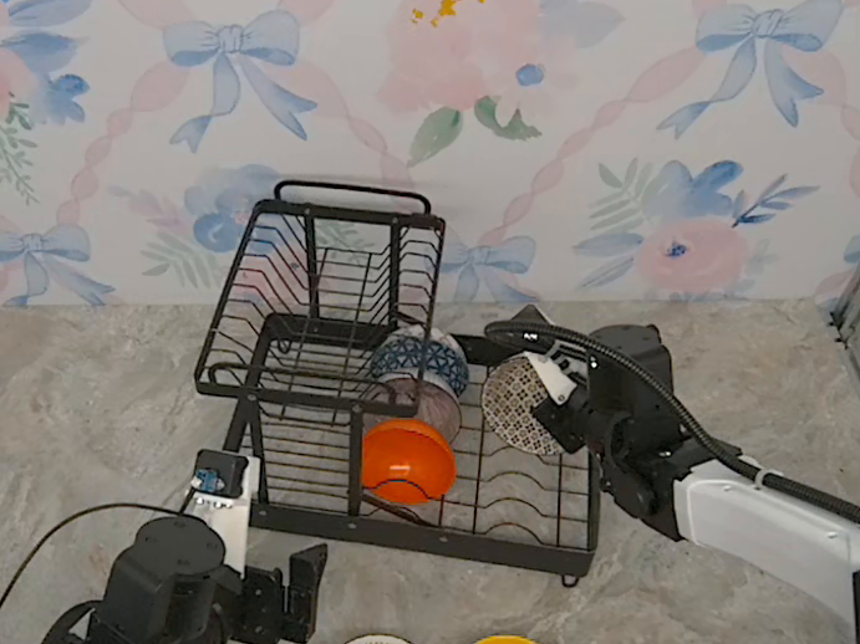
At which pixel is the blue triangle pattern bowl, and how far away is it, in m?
(425, 351), 1.112 m
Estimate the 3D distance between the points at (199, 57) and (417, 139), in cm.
25.8
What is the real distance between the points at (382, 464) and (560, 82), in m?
0.463
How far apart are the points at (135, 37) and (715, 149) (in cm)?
66.4
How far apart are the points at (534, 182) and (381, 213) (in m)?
0.237
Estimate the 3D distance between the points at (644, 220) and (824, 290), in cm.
29.2
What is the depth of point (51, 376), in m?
1.166
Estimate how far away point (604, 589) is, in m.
0.983
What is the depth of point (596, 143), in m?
1.076
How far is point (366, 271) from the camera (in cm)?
100.7
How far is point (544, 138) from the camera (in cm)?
107.1
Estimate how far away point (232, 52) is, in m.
0.990
